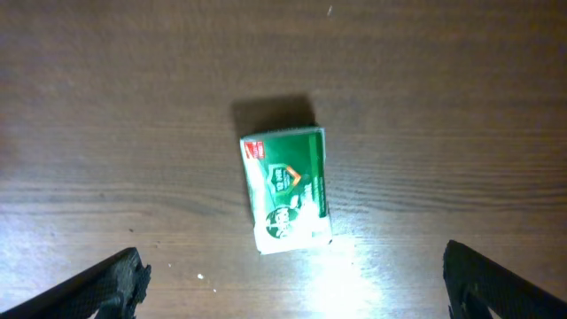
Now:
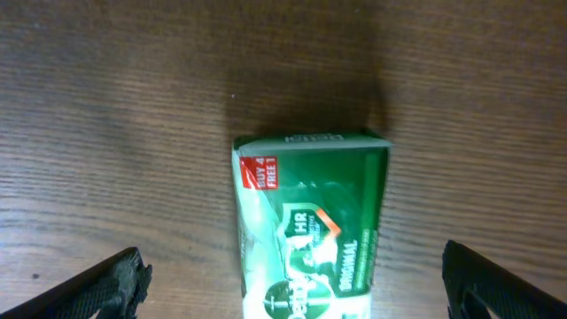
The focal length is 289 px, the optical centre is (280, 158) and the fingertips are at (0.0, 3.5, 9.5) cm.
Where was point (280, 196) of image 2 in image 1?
[266, 161]
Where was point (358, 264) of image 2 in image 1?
[315, 197]
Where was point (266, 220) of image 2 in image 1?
[260, 176]
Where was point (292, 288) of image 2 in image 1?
[279, 215]
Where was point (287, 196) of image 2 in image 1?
[270, 161]
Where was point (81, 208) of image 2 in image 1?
[156, 185]
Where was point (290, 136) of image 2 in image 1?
[270, 130]
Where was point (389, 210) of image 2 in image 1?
[340, 172]
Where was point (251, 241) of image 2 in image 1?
[254, 191]
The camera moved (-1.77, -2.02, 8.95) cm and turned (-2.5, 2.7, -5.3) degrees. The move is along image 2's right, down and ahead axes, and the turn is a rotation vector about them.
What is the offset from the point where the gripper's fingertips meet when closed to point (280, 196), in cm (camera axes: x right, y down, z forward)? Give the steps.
Same point in image 1: (266, 161)
Lens distortion: small
With the camera's turn undone = (266, 161) rotated by (2.5, -2.7, 5.3) degrees = (253, 146)
Parallax in y = 146 − 196 = -50 px
Pixels from centre = 146 − 158 = -12 px
Depth = (focal length × move down − pixels from centre × move ahead) ÷ parallax = (289 × (-2.02) − (-12) × 8.95) ÷ (-50) = (-583.78 − (-107.4)) ÷ (-50) = -476.38 ÷ (-50) = 9.5 cm
Right of the camera = (x − centre x) × depth ÷ focal length = (280 − 280) × 9.5 ÷ 289 = 0.0 cm
Down from the camera = (y − centre y) × depth ÷ focal length = (196 − 158) × 9.5 ÷ 289 = 1.2 cm
Offset = (right, down, depth) − fingertips = (0.0, 1.2, 9.5) − (0.0, 3.5, 9.5) = (0.0, -2.3, 0.0) cm
Would closing now pinch that exact spot? no
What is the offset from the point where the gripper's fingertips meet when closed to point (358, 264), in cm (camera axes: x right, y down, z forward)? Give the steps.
Same point in image 1: (315, 197)
Lens distortion: small
With the camera's turn undone = (315, 197) rotated by (2.5, -2.7, 5.3) degrees = (298, 187)
Parallax in y = 187 − 264 = -77 px
Pixels from centre = 187 − 158 = 29 px
Depth = (focal length × move down − pixels from centre × move ahead) ÷ parallax = (289 × (-2.02) − 29 × 8.95) ÷ (-77) = (-583.78 − 259.55) ÷ (-77) = -843.33 ÷ (-77) = 11.0 cm
Right of the camera = (x − centre x) × depth ÷ focal length = (358 − 280) × 11.0 ÷ 289 = 3.0 cm
Down from the camera = (y − centre y) × depth ÷ focal length = (264 − 158) × 11.0 ÷ 289 = 4.0 cm
Offset = (right, down, depth) − fingertips = (3.0, 4.0, 11.0) − (0.0, 3.5, 9.5) = (3.0, 0.5, 1.5) cm
Would closing now pinch that exact spot? maybe
